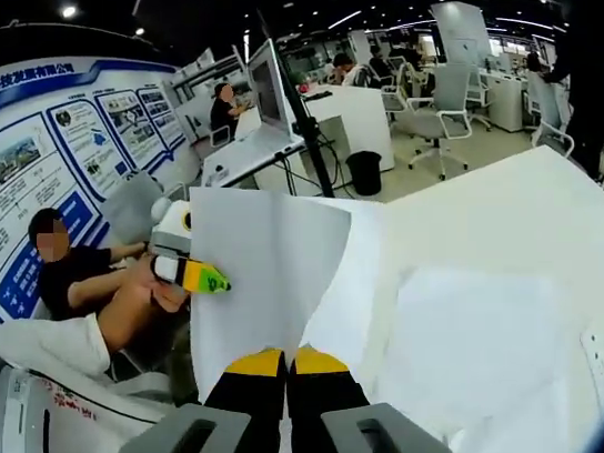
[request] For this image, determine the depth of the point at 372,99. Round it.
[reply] 161cm
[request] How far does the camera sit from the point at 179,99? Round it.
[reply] 346cm
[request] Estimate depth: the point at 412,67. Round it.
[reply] 191cm
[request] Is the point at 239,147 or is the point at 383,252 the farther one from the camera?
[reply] the point at 239,147
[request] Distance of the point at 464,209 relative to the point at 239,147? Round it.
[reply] 60cm
